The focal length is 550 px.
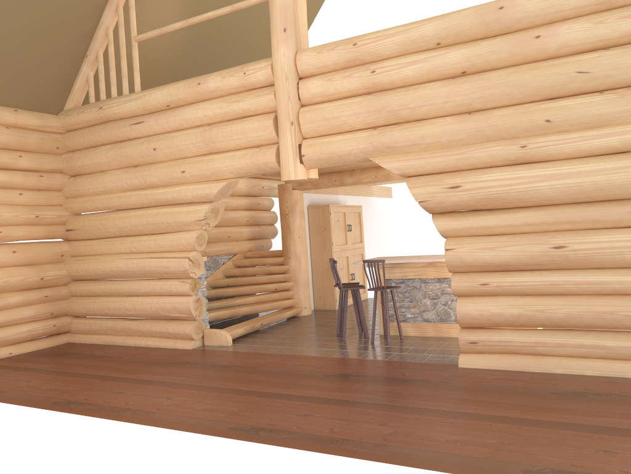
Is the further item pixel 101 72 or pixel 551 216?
pixel 101 72

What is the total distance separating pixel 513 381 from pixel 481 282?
49.4 inches

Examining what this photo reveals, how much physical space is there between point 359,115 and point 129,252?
5.08 metres

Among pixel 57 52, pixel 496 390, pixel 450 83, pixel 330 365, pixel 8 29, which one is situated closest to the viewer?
pixel 496 390

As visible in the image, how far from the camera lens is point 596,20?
614 cm

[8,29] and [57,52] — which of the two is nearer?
[8,29]

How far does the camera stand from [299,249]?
39.4 feet

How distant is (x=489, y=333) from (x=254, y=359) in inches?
133

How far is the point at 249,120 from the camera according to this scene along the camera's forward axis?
27.6ft

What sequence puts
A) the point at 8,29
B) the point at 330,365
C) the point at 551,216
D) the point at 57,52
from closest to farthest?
the point at 551,216, the point at 330,365, the point at 8,29, the point at 57,52

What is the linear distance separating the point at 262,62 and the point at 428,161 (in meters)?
3.09

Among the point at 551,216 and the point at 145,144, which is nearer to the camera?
the point at 551,216

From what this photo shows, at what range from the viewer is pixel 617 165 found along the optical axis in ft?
19.7

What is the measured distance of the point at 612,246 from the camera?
19.8 ft

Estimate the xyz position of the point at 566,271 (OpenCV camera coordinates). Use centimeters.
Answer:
(293, 41, 637)

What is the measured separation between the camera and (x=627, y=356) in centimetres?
606

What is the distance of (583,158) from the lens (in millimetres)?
6281

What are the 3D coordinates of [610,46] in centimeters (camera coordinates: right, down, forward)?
(334, -215, 619)

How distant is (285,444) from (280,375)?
2310 millimetres

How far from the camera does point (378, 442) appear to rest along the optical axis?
15.2 ft

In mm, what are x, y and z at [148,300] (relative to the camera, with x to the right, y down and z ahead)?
(-2923, 1107, 9581)

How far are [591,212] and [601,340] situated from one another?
145 cm

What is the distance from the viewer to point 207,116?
8871mm
